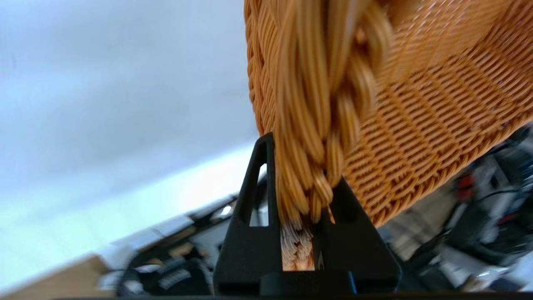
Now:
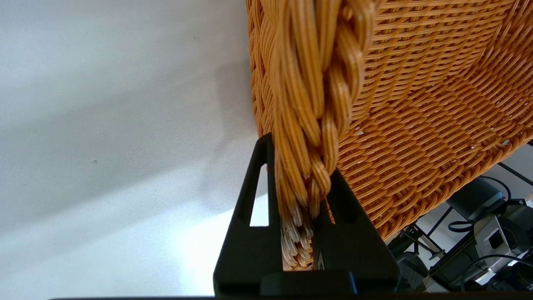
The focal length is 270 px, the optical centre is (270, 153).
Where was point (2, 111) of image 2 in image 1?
out of view
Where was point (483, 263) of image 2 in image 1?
[485, 207]
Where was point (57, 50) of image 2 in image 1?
out of view
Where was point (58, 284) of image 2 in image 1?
[107, 120]
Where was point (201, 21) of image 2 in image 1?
out of view
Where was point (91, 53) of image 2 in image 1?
out of view
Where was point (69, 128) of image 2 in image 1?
out of view
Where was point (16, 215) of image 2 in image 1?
[89, 33]
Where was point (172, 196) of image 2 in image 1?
[189, 54]
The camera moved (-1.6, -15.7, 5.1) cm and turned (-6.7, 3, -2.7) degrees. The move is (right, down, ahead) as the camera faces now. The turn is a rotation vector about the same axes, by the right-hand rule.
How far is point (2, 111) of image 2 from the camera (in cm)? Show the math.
In image 1: out of view, so can't triangulate
Estimated depth ≈ 10.9 cm
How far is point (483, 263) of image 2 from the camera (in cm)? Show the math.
In image 1: (485, 207)
Lens distortion: small
Corrected for the turn = (485, 207) rotated by (6.7, -3, 2.7) degrees = (457, 182)
Parallax in y = 182 - 263 = -81 px
Pixels from centre = 182 - 153 = 29 px
Depth = (focal length * move down - pixels from centre * move ahead) / parallax = (270 * (-15.7) - 29 * 5.1) / (-81) = (-4239 - 147.9) / (-81) = -4386.9 / (-81) = 54.2 cm
